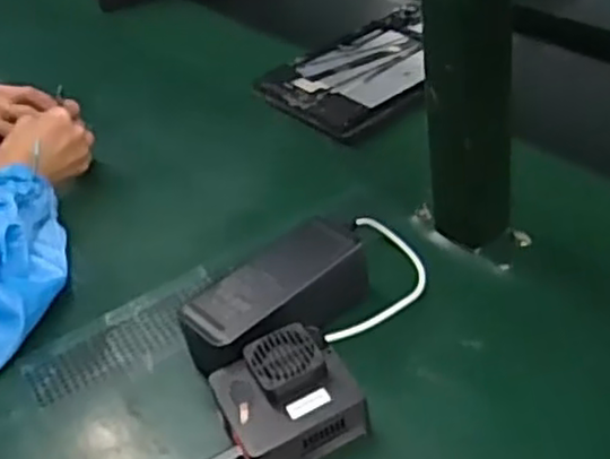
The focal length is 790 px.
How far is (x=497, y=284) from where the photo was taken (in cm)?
56.3

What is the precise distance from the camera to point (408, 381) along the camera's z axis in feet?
1.708

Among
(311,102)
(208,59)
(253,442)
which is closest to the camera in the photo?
(253,442)

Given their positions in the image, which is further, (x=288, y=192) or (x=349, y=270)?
(x=288, y=192)

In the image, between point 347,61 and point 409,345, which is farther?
point 347,61

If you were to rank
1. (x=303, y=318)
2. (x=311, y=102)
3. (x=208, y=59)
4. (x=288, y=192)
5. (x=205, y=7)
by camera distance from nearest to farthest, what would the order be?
(x=303, y=318) → (x=288, y=192) → (x=311, y=102) → (x=208, y=59) → (x=205, y=7)

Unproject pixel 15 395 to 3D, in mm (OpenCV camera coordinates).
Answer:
(-195, 111, 563)

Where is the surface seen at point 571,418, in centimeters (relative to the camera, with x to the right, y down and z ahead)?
(16.4, 11.7, 48.1)

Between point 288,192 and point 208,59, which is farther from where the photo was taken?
point 208,59

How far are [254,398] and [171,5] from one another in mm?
742

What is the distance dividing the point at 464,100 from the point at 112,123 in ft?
1.533

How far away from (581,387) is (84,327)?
1.180ft

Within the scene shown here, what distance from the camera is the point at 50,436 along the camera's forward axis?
0.536 m

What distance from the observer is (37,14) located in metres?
1.106

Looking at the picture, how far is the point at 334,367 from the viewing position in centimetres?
49.3

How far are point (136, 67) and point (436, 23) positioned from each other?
55.1 cm

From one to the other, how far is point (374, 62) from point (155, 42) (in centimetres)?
31.4

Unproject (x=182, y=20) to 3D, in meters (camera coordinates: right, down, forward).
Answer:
(-0.160, -0.274, 1.048)

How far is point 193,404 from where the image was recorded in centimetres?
54.0

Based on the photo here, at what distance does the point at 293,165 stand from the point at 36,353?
270mm

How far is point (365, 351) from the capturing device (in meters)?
0.537

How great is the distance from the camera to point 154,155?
2.618ft

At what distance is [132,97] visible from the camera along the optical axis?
900 millimetres
